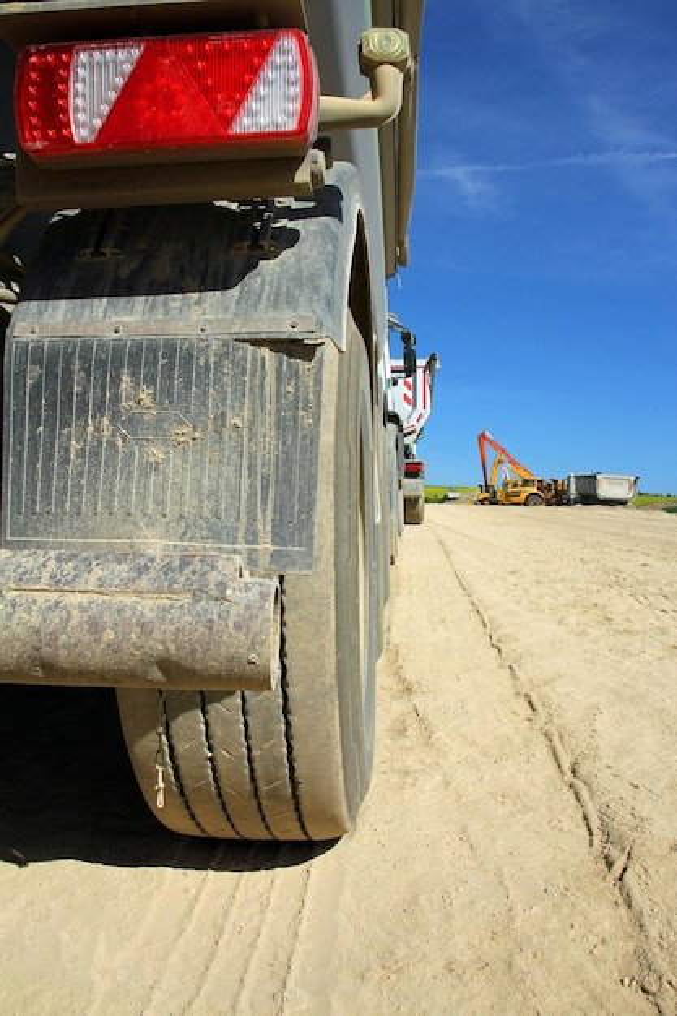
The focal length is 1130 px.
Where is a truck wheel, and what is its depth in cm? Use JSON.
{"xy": [319, 687], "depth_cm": 168.8}
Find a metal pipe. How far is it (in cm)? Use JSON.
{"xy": [369, 103], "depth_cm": 167.6}
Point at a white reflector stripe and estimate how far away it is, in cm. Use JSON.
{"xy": [98, 85], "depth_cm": 150.7}
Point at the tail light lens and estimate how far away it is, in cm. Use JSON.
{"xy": [168, 98], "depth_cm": 150.2}
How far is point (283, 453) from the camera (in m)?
1.64
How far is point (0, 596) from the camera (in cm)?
151.9
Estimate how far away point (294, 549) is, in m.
1.63
